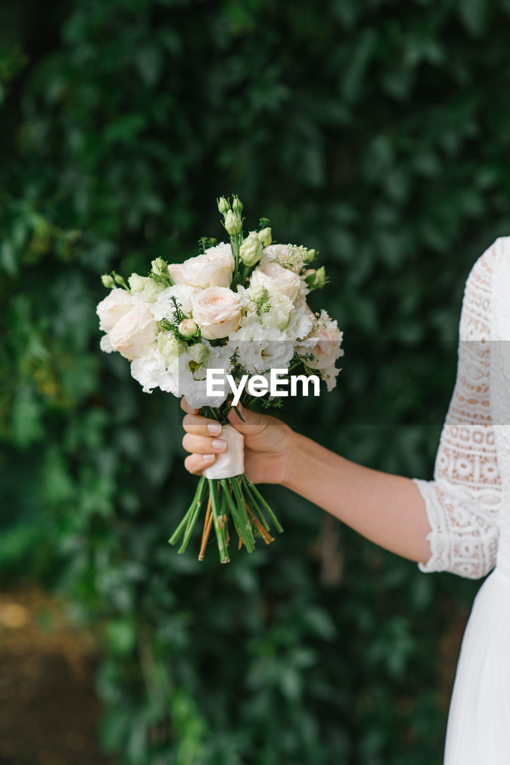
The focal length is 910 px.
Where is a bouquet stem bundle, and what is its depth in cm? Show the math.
Position in the image: (225, 511)
Edges: (177, 526), (270, 510)
Size in the image = √((270 - 177)² + (526 - 510)²) = 94 px
Real size ≈ 9.7 cm
Distance = focal length · real size / size in the image = 910 · 9.7 / 94 = 93.9 cm
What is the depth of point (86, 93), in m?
1.31
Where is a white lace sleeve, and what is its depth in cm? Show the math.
Position in the image: (466, 447)
Edges: (457, 574), (489, 248)
Size in the image = √((489 - 457)² + (574 - 248)²) = 328 px
Real size ≈ 36.1 cm
Distance = focal length · real size / size in the image = 910 · 36.1 / 328 = 100.2 cm
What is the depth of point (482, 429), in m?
1.00
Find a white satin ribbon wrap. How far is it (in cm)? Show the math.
Position in the image: (229, 456)
Edges: (220, 477), (237, 431)
Size in the image = √((237 - 220)² + (477 - 431)²) = 49 px
Real size ≈ 4.9 cm
Distance = focal length · real size / size in the image = 910 · 4.9 / 49 = 91.0 cm
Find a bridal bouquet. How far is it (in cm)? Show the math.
Position in the image: (226, 351)
Edges: (223, 198), (226, 562)
Size in the image = √((226 - 223)² + (562 - 198)²) = 364 px
Real size ≈ 33.9 cm
Distance = focal length · real size / size in the image = 910 · 33.9 / 364 = 84.8 cm
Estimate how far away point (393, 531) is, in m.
1.02
